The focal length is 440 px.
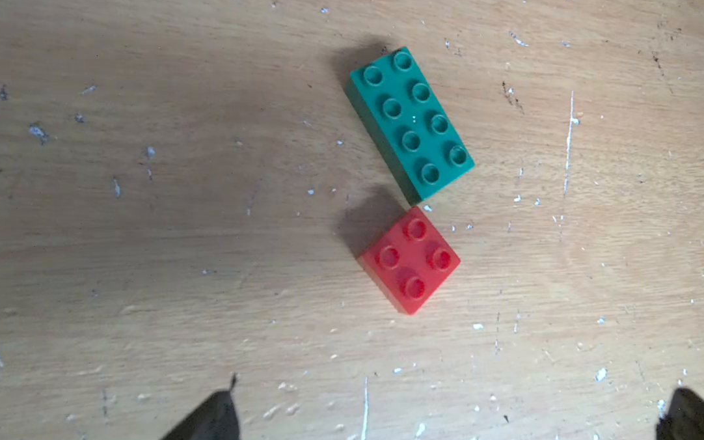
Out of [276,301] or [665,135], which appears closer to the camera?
[276,301]

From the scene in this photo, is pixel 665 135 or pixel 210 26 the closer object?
pixel 210 26

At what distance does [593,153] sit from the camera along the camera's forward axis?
235 mm

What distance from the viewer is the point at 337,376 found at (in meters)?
0.201

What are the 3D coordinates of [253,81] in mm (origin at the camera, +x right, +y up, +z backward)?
(-43, 60, -208)

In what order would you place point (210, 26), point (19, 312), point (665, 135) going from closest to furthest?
point (19, 312)
point (210, 26)
point (665, 135)

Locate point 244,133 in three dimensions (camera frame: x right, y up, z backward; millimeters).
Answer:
(-46, 37, -205)

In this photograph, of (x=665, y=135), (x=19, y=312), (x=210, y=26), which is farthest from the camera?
(x=665, y=135)

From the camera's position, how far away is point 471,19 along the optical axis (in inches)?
9.10

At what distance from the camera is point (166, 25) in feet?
0.671

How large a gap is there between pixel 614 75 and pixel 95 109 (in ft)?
0.902

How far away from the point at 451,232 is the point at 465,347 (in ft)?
0.169

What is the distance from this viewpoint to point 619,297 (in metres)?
0.227

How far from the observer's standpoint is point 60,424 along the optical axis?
185mm

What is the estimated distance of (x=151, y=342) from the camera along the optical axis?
19.2 centimetres

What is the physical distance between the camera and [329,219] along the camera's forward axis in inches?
8.15

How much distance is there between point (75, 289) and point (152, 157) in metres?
0.052

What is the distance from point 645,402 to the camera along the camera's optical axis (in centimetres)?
22.3

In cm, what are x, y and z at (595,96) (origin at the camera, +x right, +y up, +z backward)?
(14.9, 7.0, -23.9)

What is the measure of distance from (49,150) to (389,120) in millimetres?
133

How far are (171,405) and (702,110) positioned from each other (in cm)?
33.7

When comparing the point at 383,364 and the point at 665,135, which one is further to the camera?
the point at 665,135

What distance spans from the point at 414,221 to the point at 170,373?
4.25 inches
